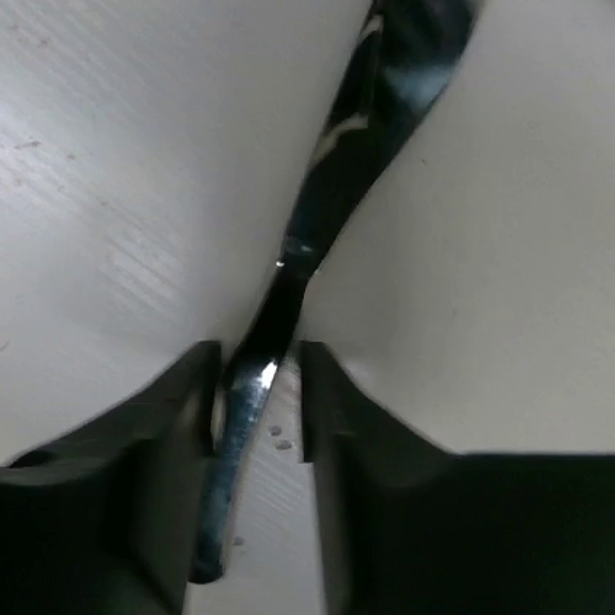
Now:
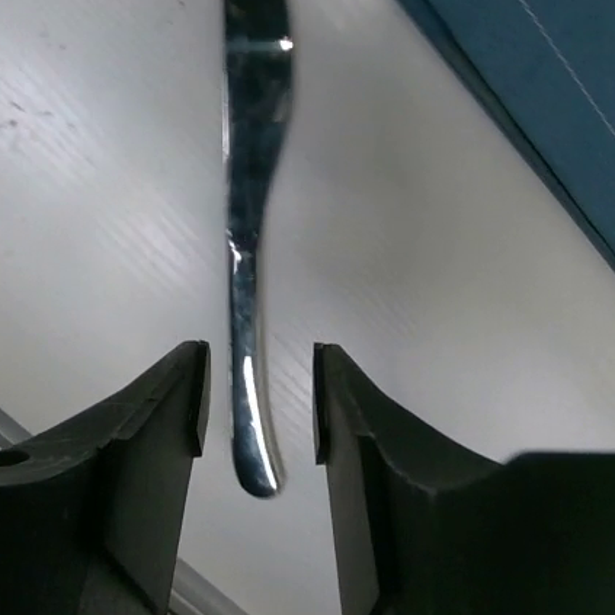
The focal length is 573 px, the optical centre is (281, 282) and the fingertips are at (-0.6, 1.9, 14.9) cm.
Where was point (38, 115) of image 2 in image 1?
[21, 148]
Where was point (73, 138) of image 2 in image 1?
[77, 175]
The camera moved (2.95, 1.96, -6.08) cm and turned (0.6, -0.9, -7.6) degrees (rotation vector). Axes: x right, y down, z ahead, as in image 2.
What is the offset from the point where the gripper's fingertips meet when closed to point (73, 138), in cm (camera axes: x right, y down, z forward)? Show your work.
Match in image 1: (77, 175)
Lens distortion: small
Without the rotation = (77, 175) rotated by (-0.6, 0.9, 7.6) degrees = (103, 156)
Shift in x = 103 - 73 = 30 px
Pixels from centre = 103 - 281 = -178 px
Depth = (focal length * move right - pixels from centre * move ahead) / shift = (573 * 2.95 - (-178) * (-6.08)) / 30 = (1690.35 - 1082.24) / 30 = 608.11 / 30 = 20.3 cm
Right of the camera = (x - centre x) * depth / focal length = (73 - 281) * 20.3 / 573 = -7.4 cm
Down from the camera = (y - centre y) * depth / focal length = (138 - 282) * 20.3 / 573 = -5.1 cm
From the fingertips = (right, down, depth) - fingertips = (-7.4, -5.1, 20.3) - (-0.6, 1.9, 14.9) = (-6.8, -7.0, 5.4) cm
Between the fingers? no
